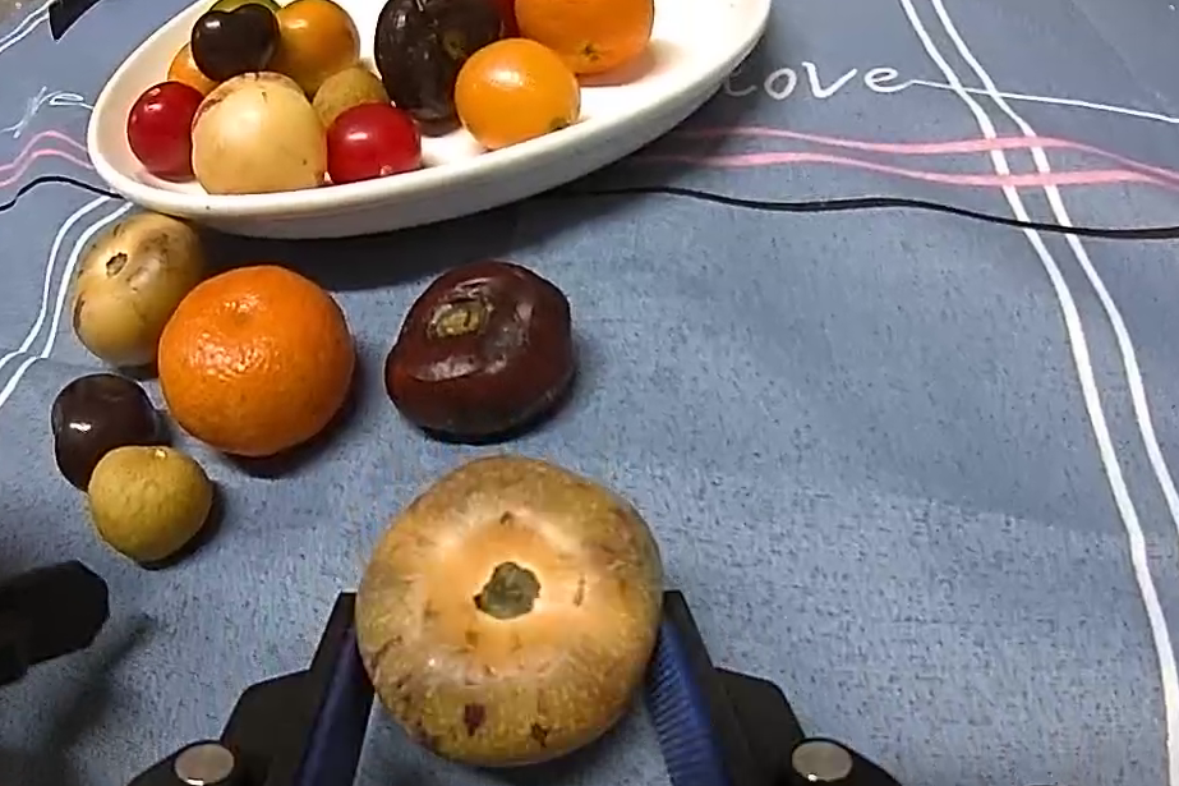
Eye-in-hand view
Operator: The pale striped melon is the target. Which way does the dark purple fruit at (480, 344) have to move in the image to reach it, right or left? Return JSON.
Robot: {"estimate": "left"}
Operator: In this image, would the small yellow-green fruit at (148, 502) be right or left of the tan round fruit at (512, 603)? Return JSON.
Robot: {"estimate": "left"}
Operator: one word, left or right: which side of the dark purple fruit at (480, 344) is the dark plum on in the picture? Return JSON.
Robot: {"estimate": "left"}
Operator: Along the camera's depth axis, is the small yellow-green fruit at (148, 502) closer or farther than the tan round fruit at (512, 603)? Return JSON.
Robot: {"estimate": "farther"}
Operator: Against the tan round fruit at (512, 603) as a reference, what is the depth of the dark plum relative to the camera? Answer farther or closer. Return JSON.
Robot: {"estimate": "farther"}
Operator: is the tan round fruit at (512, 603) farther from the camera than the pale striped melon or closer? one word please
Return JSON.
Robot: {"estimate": "closer"}
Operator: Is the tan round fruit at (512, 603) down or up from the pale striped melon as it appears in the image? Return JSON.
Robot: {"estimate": "down"}
